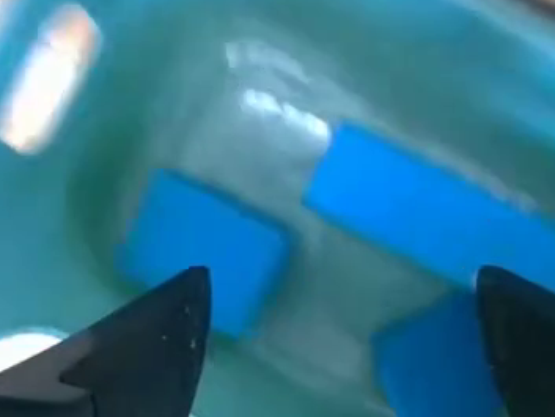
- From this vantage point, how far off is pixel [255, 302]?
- 131 mm
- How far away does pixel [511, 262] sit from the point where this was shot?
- 129 mm
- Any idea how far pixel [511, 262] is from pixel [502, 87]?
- 49 mm
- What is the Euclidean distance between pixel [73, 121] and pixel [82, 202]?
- 27 mm
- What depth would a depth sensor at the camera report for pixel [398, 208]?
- 134 mm
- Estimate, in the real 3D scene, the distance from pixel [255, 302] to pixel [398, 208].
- 45 mm
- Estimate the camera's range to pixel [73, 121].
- 126 mm
